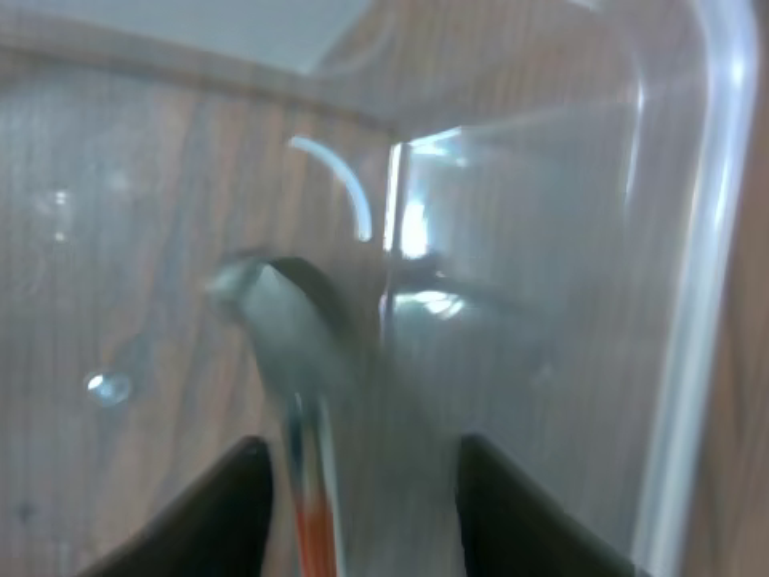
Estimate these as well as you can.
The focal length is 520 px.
The container at (475, 149) is located 124 mm from the end effector's fingertips.
